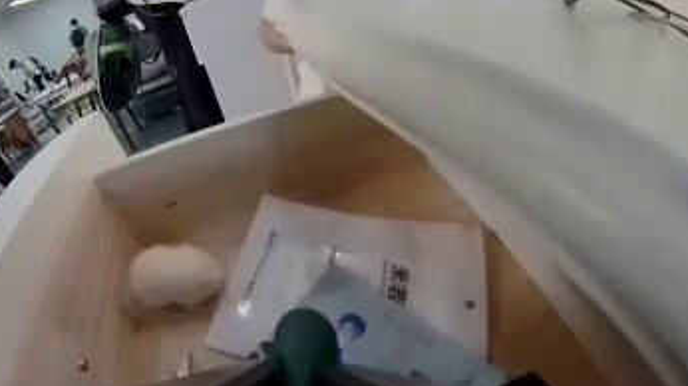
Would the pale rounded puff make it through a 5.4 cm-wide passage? yes
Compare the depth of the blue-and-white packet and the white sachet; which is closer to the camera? the blue-and-white packet
